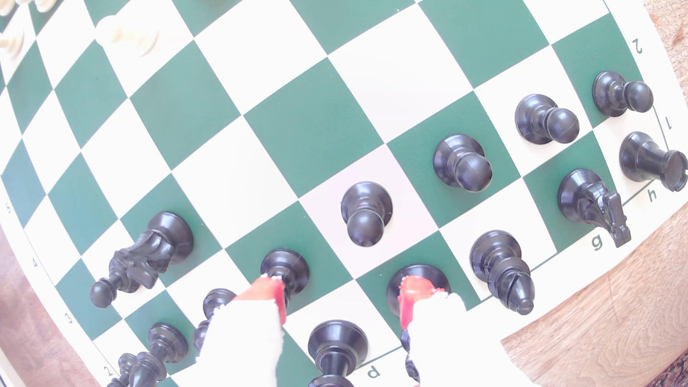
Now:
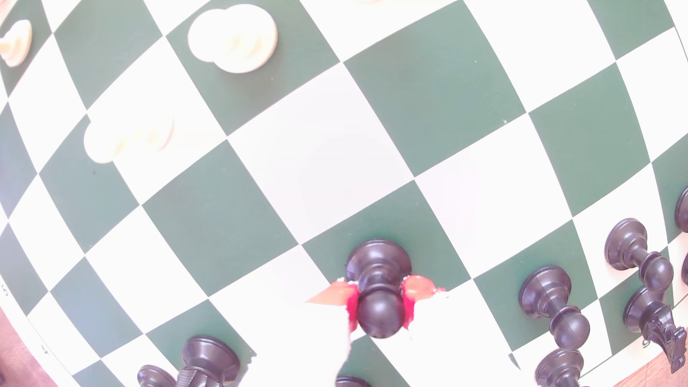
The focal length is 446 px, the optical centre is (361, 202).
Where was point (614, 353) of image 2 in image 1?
[558, 250]
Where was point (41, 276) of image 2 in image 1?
[42, 181]
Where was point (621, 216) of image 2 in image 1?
[529, 92]
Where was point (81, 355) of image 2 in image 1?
[65, 257]
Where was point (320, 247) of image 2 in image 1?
[257, 116]
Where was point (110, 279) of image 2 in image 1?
[98, 168]
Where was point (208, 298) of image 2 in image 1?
[171, 172]
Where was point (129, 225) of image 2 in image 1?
[118, 118]
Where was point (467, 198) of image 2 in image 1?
[371, 70]
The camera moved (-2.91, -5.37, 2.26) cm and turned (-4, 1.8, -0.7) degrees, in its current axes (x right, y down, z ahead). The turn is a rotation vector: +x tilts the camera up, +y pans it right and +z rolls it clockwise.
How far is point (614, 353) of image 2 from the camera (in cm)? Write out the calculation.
In image 1: (558, 250)
Lens distortion: too large to triangulate
Depth ~ 14.1 cm
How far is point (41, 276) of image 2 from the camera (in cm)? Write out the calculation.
In image 1: (42, 181)
Lens distortion: too large to triangulate
Depth ~ 13.0 cm
